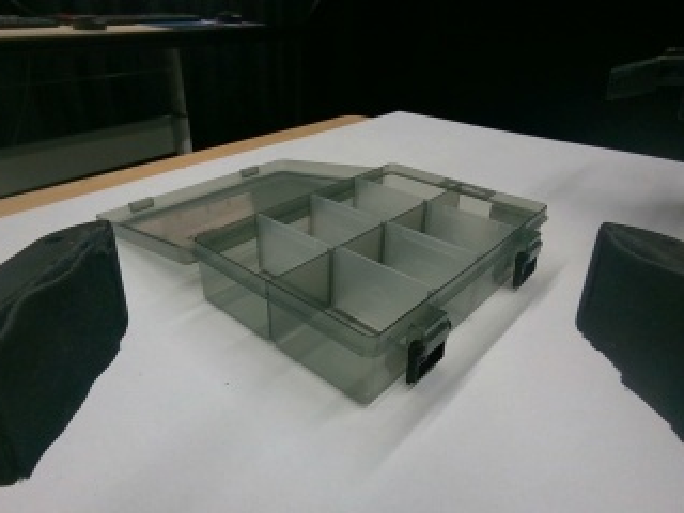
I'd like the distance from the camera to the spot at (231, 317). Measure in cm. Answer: 26.4cm
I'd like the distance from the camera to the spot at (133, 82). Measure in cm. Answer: 187.0cm
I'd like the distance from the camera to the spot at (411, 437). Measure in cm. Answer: 19.7cm
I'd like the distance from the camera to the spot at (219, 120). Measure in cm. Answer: 264.2cm
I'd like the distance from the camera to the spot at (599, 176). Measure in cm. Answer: 50.7cm
